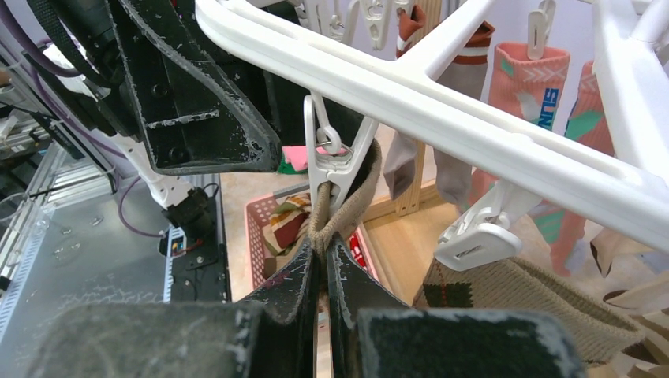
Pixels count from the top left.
**Question:** What's the depth to point x=377, y=201, in m?
**Answer:** 0.700

**Question:** Compared with point x=226, y=120, is point x=444, y=127 closer to the camera?
**Answer:** Yes

**Question:** Quick one: depth of point x=179, y=221, in m?
**Answer:** 0.691

**Question:** Tell me if point x=21, y=158 is farther away than point x=54, y=188.
**Answer:** Yes

